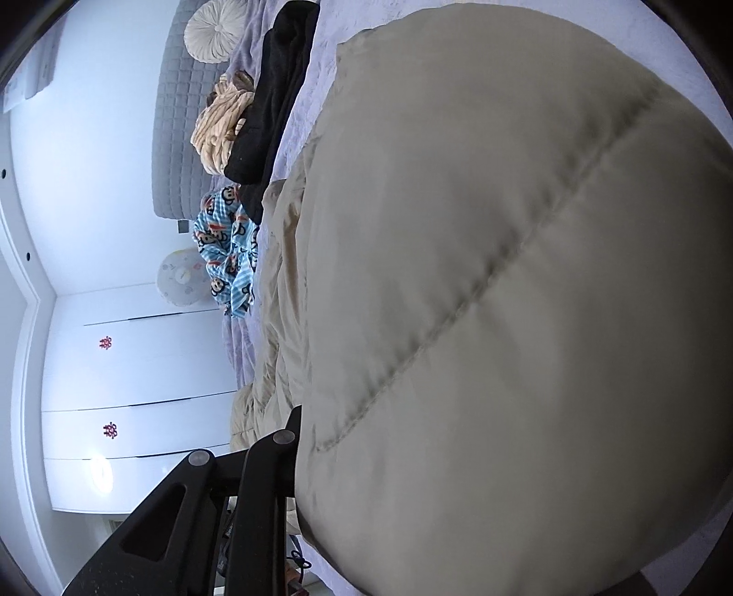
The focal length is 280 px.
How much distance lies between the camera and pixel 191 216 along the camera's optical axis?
1.555 m

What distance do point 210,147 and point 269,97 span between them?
46.8cm

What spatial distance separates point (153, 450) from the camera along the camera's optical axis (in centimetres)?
136.2

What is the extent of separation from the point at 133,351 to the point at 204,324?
0.687 metres

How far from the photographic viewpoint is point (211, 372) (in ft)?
6.315

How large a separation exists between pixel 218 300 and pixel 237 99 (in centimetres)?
66.3

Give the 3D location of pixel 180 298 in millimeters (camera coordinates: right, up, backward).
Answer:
(-1410, 99, -1923)

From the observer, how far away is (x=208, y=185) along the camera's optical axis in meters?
1.394

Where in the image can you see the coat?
(504, 298)

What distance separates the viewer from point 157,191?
132.7cm

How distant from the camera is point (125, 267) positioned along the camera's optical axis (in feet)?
6.038

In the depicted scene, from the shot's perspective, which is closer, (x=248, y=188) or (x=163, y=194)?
(x=248, y=188)

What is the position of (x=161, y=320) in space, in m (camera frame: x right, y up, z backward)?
(-1.688, -0.085, -2.001)

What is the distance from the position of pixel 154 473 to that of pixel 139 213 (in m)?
1.817

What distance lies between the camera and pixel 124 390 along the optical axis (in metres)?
1.502

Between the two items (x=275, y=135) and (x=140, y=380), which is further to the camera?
(x=140, y=380)

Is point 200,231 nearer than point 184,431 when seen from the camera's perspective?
Yes

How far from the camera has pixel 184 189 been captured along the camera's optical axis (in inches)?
53.93
